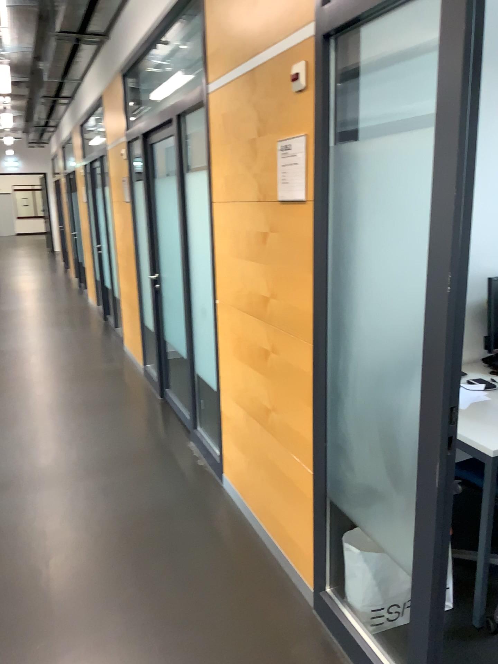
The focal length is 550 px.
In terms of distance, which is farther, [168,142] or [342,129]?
[168,142]

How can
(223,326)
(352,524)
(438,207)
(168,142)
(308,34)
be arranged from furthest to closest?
(168,142) > (223,326) > (352,524) > (308,34) > (438,207)

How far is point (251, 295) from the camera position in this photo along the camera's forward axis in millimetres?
2424

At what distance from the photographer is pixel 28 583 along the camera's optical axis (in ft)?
7.73

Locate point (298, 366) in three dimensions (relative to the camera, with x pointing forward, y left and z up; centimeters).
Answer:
(213, -19, -16)

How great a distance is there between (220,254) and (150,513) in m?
1.40

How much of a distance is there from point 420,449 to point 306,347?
0.72m

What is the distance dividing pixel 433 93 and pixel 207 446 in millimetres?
2326

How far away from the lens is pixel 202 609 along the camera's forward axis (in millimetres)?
2184

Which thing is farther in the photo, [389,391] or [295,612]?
[295,612]

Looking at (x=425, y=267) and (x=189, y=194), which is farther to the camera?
(x=189, y=194)

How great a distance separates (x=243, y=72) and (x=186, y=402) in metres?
2.27

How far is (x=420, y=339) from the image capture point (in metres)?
1.35

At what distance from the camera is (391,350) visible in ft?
5.09

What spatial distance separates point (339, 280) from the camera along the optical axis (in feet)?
6.08

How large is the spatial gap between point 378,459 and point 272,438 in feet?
2.26

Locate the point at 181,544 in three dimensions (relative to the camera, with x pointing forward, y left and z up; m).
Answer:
(2.59, 0.31, -1.04)

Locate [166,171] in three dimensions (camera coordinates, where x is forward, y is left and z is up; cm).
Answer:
(324, 48, 90)

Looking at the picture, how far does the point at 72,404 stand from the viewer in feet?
14.3

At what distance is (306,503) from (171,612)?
2.23ft

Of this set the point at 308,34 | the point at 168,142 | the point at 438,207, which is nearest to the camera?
the point at 438,207

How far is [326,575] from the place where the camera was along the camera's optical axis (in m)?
2.13

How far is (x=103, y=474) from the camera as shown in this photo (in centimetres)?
326
